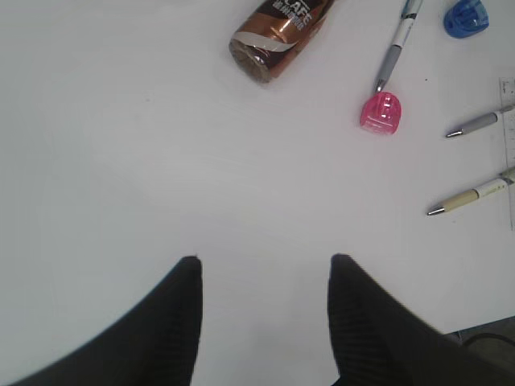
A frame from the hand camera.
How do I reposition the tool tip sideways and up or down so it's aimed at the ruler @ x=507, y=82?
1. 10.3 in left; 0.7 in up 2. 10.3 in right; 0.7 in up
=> 2.
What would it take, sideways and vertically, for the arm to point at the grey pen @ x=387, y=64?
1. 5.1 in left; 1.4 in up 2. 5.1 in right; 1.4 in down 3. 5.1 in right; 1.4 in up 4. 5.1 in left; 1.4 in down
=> 3.
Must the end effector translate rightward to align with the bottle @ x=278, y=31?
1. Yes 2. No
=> 1.
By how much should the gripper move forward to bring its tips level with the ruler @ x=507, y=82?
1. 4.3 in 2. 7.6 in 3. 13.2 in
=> 3.
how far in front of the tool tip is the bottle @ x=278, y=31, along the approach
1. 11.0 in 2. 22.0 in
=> 1.
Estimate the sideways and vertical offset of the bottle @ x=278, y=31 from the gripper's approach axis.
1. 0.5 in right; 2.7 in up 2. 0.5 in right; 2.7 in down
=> 1.
